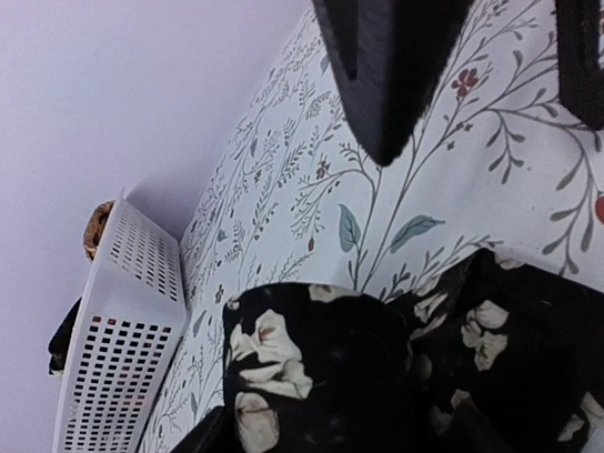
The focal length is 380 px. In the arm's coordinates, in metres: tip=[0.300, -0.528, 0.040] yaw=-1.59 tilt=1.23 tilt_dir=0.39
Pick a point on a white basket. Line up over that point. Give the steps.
White basket: pixel (131, 318)
Spot straight below the gripper: (343, 426)
Error right in the image ≈ -0.253 m
Error up in the image ≈ 0.093 m
Image right, in the arm's axes = (cos(yaw), sin(yaw)) = (cos(-1.59), sin(-1.59)) = (-0.019, -1.000)
Image up, in the arm's axes = (-sin(yaw), cos(yaw)) = (1.000, -0.019)
Move = error right × image right + error up × image up = -0.253 × (-0.019, -1.000) + 0.093 × (1.000, -0.019) = (0.098, 0.251) m
Target = tip + move = (0.300, -0.528) + (0.098, 0.251) = (0.398, -0.277) m
Distance to move = √(0.098² + 0.251²) = 0.269 m
Lined up already (within 0.02 m)? 0.269 ≥ 0.02, so no
